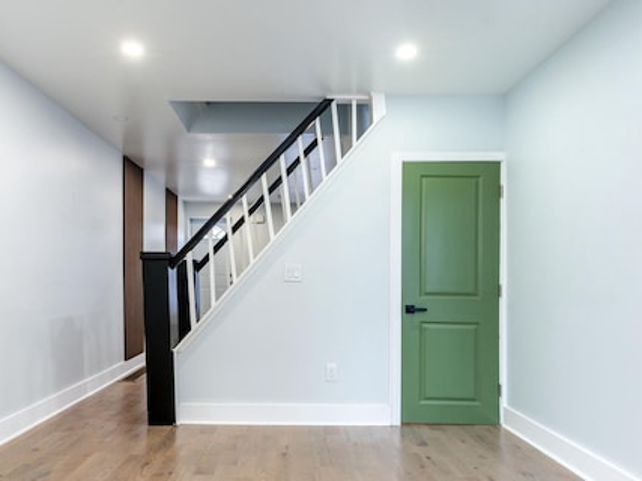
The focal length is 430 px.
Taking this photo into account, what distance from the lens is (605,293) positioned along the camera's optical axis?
2.33m

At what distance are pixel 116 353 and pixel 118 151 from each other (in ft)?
7.16

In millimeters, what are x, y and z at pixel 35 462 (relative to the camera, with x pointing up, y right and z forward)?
(-1302, -1676, 2300)

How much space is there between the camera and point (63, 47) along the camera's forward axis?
2.44m

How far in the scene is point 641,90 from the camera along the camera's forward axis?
2165mm

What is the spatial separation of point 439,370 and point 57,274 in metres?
3.08

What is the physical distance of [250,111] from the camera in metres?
4.05

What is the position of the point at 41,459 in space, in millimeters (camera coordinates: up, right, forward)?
(-1307, -1671, 2345)

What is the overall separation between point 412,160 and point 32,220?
282 centimetres

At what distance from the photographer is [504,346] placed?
3227 millimetres

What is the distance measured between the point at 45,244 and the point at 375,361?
8.70 feet

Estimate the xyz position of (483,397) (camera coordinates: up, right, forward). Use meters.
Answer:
(-1.17, 1.19, 3.23)

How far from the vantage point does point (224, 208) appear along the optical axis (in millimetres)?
3159

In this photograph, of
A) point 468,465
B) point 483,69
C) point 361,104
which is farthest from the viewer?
point 361,104

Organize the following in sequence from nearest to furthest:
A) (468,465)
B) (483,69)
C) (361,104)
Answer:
(468,465)
(483,69)
(361,104)

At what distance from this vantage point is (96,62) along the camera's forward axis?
103 inches

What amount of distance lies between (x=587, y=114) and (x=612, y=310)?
3.53 ft

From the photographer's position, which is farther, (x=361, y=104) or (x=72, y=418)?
(x=361, y=104)

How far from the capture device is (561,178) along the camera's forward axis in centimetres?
274

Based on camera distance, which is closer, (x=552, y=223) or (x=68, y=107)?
(x=552, y=223)

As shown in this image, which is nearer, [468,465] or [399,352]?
[468,465]

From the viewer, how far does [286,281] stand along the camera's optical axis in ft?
10.4

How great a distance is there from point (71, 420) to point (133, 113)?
8.13ft
